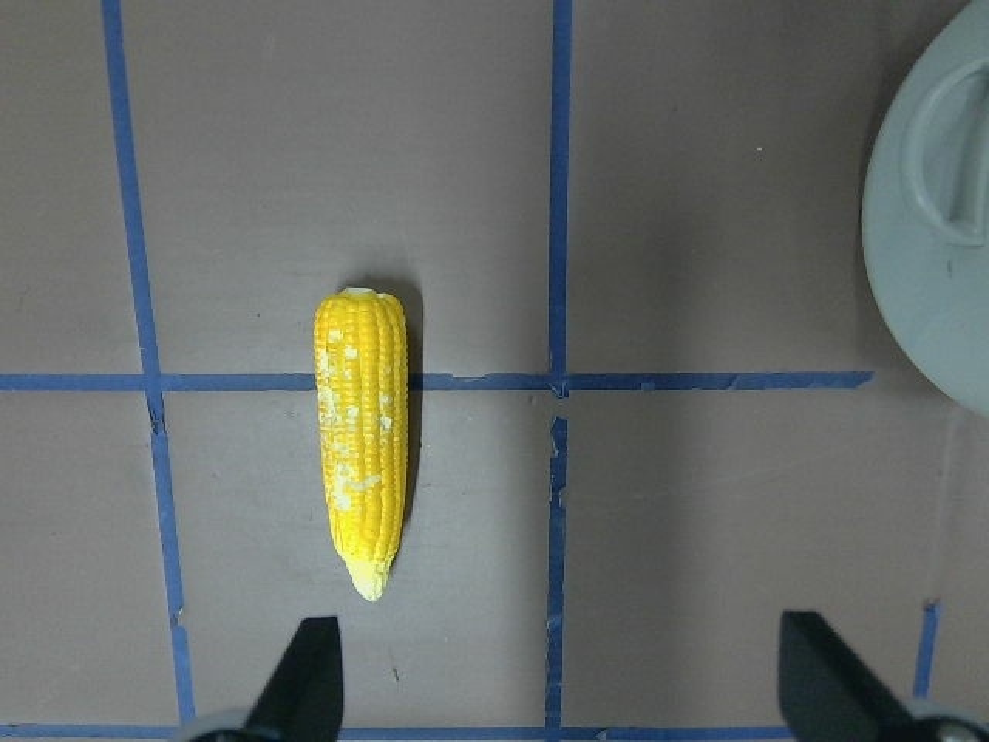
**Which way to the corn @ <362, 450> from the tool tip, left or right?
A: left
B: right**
A

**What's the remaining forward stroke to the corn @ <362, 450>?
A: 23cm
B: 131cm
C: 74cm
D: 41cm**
A

